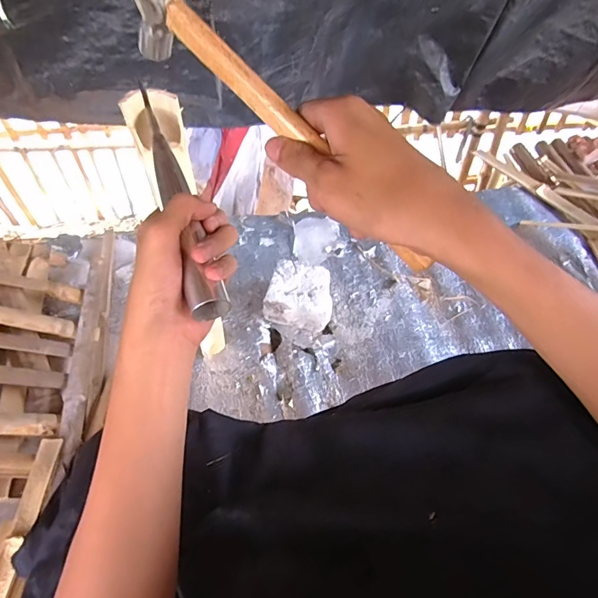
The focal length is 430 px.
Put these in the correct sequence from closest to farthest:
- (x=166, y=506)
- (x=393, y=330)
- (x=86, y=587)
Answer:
(x=86, y=587), (x=166, y=506), (x=393, y=330)

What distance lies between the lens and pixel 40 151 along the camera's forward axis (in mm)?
1520

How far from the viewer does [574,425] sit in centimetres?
26.5

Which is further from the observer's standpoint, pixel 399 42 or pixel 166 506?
pixel 399 42

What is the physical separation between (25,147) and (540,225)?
63.01 inches

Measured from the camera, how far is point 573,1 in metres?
1.13

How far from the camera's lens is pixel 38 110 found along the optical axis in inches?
48.47

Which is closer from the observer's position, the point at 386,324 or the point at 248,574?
the point at 248,574

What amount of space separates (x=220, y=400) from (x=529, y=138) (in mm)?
1617

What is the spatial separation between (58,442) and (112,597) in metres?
0.43

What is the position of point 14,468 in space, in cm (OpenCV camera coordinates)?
(-41.2, 24.5, 61.8)

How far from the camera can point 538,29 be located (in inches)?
47.20

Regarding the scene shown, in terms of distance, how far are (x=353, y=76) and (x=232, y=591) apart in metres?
1.33

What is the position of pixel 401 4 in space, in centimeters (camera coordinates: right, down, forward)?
(26.5, -76.0, 110.3)

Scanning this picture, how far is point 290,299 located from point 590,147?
1.01m

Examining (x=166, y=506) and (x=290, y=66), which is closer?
(x=166, y=506)

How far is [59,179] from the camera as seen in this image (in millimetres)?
1636

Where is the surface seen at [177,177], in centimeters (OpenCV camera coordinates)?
(-10.7, -10.8, 38.0)

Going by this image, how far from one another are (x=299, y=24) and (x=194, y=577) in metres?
1.12

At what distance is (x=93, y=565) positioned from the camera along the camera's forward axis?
286 millimetres

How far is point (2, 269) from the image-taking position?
0.79m

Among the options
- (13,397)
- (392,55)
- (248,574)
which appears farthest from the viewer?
(392,55)

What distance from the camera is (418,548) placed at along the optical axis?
12.08 inches
